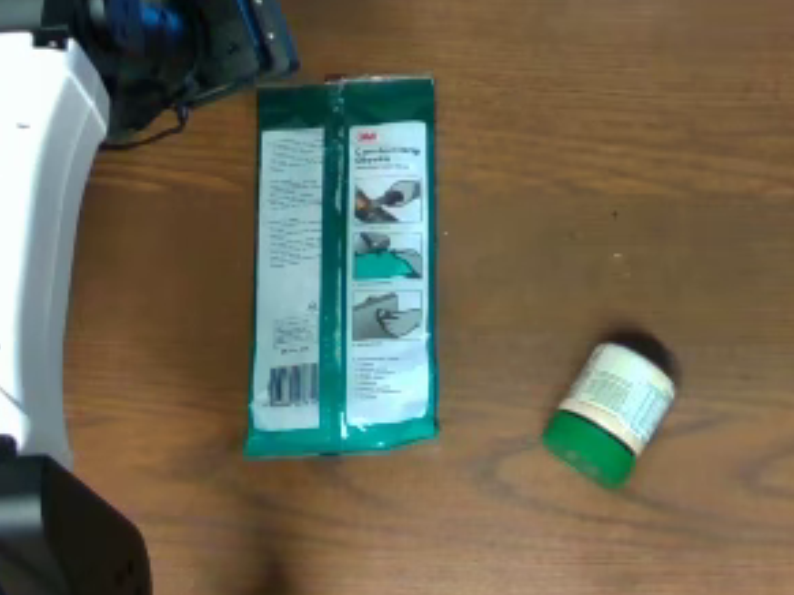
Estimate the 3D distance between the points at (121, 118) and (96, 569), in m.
0.322
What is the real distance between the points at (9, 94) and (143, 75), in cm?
15.0
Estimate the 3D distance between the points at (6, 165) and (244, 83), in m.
0.232
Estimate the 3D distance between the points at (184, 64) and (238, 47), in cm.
3.4
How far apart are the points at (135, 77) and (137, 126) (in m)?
0.105
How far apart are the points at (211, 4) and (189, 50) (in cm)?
3.7
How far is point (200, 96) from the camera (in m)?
0.698
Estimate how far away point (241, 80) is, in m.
0.693
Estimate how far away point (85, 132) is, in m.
0.517
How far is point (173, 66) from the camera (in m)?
0.654
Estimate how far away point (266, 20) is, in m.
0.703
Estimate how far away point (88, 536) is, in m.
0.448
